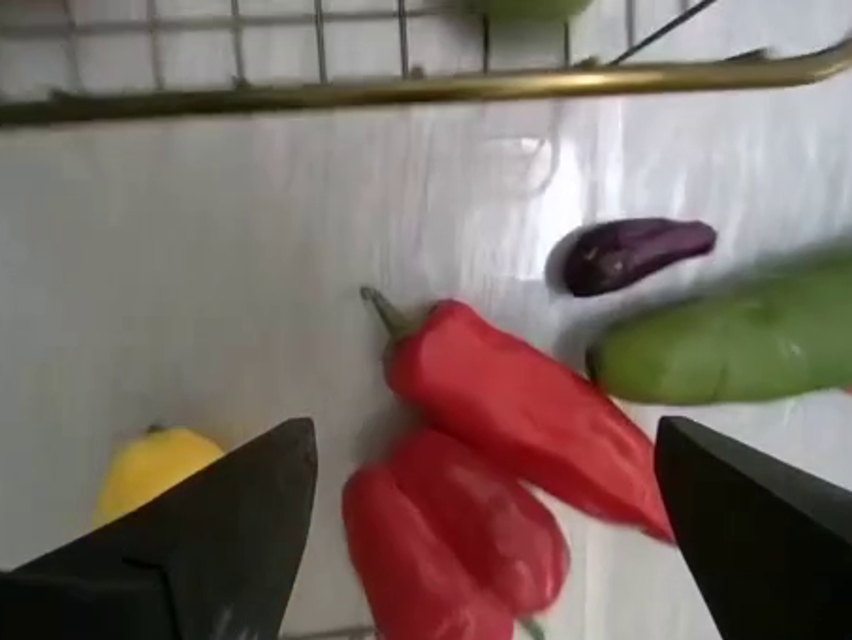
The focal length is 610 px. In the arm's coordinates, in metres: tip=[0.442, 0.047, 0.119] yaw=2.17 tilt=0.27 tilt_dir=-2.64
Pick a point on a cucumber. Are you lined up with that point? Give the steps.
Cucumber: pixel (817, 309)
Spot straight below the gripper: (450, 374)
Offset right in the picture ~ 0.121 m
Offset up in the picture ~ 0.021 m
Picture right, in the arm's axes = (cos(yaw), sin(yaw)) = (cos(2.17), sin(2.17)) = (-0.564, 0.826)
Picture up, in the arm's axes = (-sin(yaw), cos(yaw)) = (-0.826, -0.564)
Move = offset right * picture right + offset up * picture up = 0.121 * (-0.564, 0.826) + 0.021 * (-0.826, -0.564) = (-0.086, 0.088) m
New position = tip + move = (0.442, 0.047) + (-0.086, 0.088) = (0.356, 0.135) m
Length of the move = sqrt((-0.086)**2 + 0.088**2) = 0.123 m
Lined up (within 0.02 m)? 0.123 >= 0.02, so no
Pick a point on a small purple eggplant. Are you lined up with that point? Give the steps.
Small purple eggplant: pixel (631, 253)
Spot straight below the gripper: (450, 374)
Offset right in the picture ~ 0.063 m
Offset up in the picture ~ 0.041 m
Picture right, in the arm's axes = (cos(yaw), sin(yaw)) = (cos(2.17), sin(2.17)) = (-0.564, 0.826)
Picture up, in the arm's axes = (-sin(yaw), cos(yaw)) = (-0.826, -0.564)
Move = offset right * picture right + offset up * picture up = 0.063 * (-0.564, 0.826) + 0.041 * (-0.826, -0.564) = (-0.069, 0.029) m
New position = tip + move = (0.442, 0.047) + (-0.069, 0.029) = (0.373, 0.076) m
Length of the move = sqrt((-0.069)**2 + 0.029**2) = 0.075 m
Lined up (within 0.02 m)? 0.075 >= 0.02, so no
